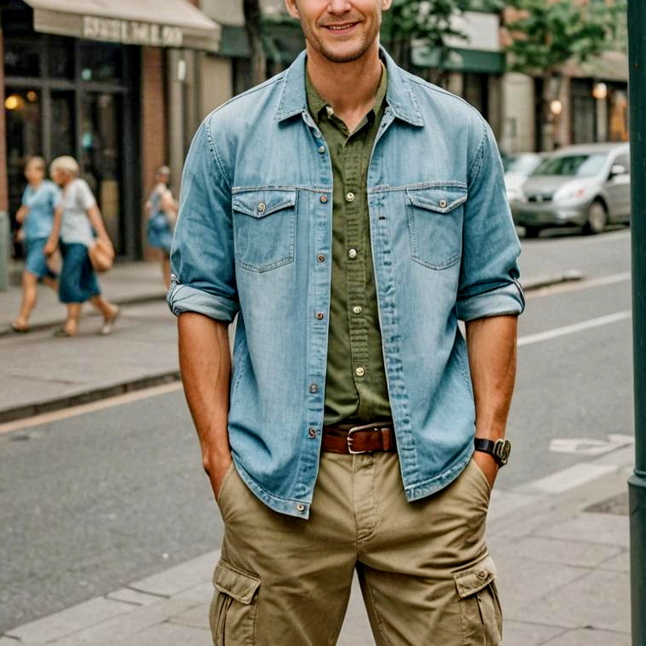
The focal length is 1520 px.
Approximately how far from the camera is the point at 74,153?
22.2m

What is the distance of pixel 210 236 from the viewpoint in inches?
121

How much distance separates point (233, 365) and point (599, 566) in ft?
10.2

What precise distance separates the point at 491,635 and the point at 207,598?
2.88m

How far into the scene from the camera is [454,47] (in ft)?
105

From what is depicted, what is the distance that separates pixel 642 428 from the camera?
126 inches

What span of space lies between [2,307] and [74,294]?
10.1 feet

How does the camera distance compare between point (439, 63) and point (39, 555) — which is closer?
point (39, 555)

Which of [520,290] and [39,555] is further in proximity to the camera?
[39,555]

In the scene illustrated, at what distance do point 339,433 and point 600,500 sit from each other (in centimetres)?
438

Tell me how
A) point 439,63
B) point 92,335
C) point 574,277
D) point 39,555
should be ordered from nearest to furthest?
1. point 39,555
2. point 92,335
3. point 574,277
4. point 439,63

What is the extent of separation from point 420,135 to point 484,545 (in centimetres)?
84

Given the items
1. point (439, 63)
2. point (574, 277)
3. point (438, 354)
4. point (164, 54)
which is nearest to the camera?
point (438, 354)

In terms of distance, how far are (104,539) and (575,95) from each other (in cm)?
3408

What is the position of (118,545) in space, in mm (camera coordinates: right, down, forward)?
(-934, 1012, 6952)

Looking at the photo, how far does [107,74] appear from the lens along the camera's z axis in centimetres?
2273

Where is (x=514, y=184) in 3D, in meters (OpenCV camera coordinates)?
(3.59, -2.59, 28.43)

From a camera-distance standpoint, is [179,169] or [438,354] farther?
[179,169]

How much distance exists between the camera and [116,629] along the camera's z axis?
5.40 m

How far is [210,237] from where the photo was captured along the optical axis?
3083 millimetres

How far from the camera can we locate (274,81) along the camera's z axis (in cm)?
316

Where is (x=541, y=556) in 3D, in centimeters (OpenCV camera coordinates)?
(87, 92, 602)

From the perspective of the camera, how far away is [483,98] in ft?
116
